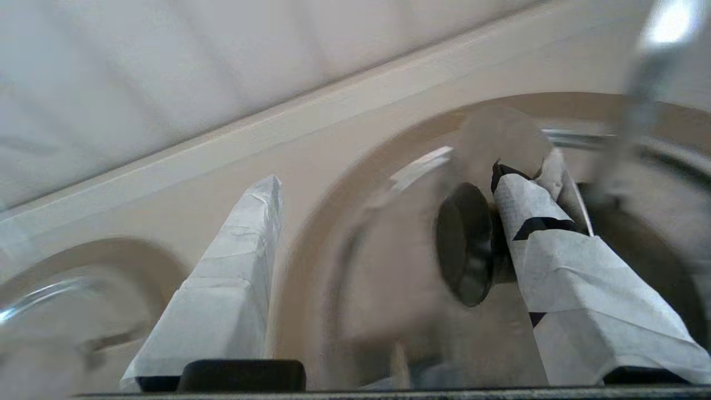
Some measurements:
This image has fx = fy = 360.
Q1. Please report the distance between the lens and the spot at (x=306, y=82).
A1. 0.282 m

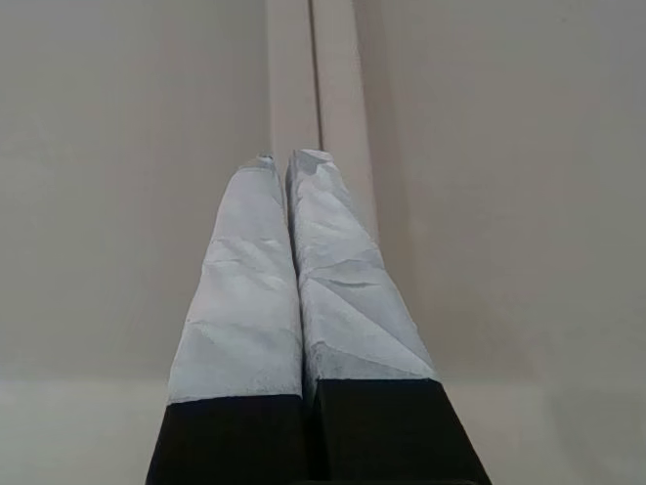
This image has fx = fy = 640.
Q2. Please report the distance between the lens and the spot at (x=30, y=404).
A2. 0.135 m

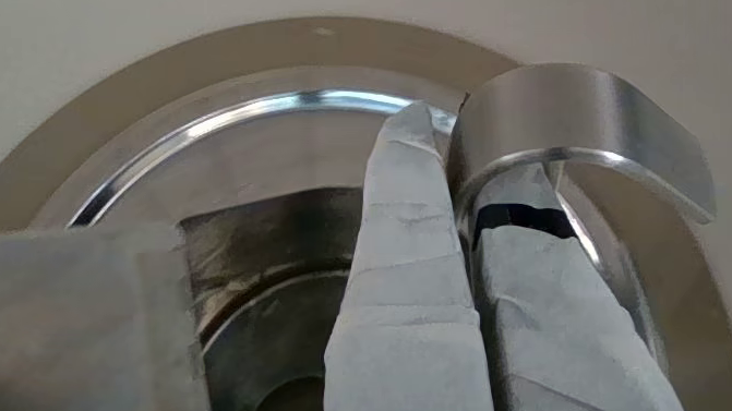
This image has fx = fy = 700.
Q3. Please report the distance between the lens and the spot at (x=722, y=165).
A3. 0.306 m

